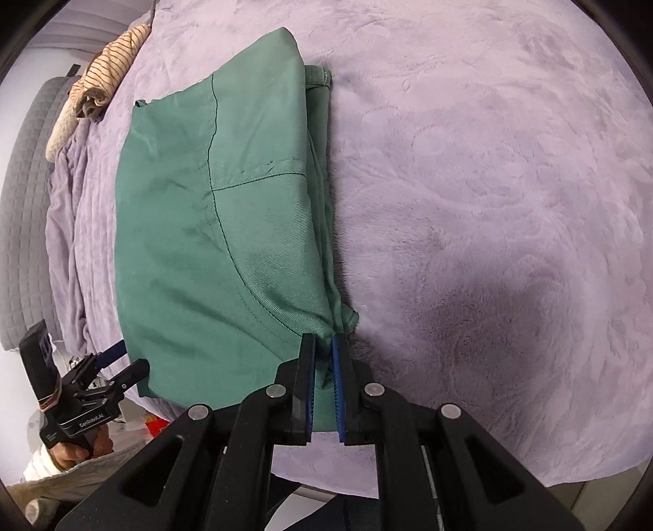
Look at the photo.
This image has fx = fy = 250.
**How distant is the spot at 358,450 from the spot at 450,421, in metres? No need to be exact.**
about 0.11 metres

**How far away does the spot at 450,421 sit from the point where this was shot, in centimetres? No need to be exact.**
about 6 centimetres

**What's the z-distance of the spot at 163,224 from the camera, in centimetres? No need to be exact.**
about 16 centimetres

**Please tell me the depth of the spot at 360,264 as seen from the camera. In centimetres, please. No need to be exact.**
about 13 centimetres

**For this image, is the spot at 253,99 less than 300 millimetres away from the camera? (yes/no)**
yes

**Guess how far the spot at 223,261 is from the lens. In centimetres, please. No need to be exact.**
about 14 centimetres

